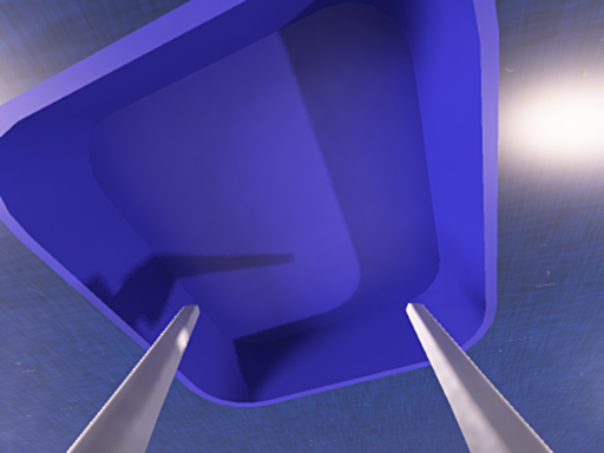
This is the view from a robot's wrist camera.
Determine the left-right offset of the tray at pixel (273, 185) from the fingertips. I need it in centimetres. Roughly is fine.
Left: 2 cm.

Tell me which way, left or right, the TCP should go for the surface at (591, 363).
Right.

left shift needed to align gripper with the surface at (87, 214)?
Yes.

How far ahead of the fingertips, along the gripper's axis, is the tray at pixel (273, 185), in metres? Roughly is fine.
0.05 m.

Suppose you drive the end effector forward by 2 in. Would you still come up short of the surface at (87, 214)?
No.

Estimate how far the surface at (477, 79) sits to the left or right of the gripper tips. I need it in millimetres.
Right: 58 mm.

